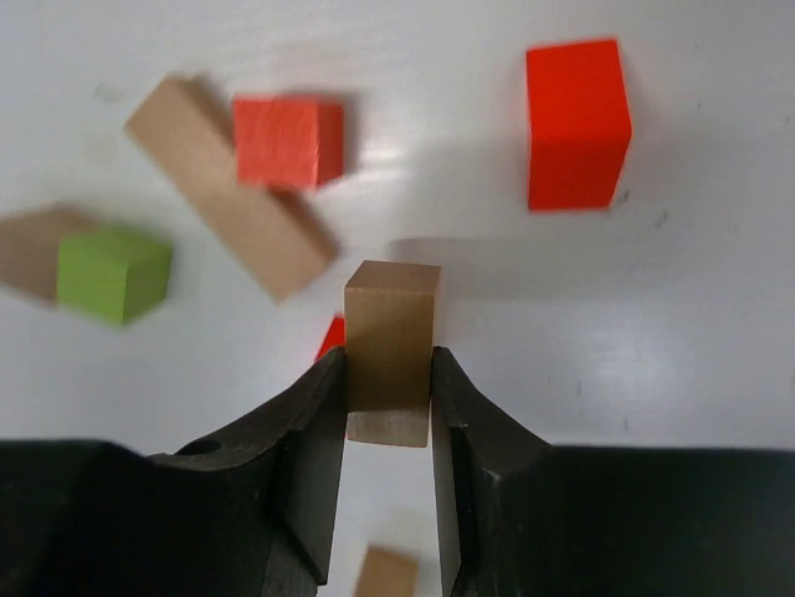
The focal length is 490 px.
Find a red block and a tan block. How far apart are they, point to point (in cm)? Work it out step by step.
Red block: pixel (580, 124), depth ≈ 12.5 cm
Tan block: pixel (390, 297), depth ≈ 13.0 cm
Difference in the image plane ≈ 6.6 cm
Depth difference = 13.0 - 12.5 = 0.5 cm
Straight-line distance = sqrt(difference in the image plane^2 + depth difference^2) = sqrt(6.6^2 + 0.5^2) = 6.6 cm
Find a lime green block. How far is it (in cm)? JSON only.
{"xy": [114, 268], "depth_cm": 15.8}
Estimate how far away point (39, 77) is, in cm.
16.4
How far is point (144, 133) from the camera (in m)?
0.153
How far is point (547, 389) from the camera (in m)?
0.178
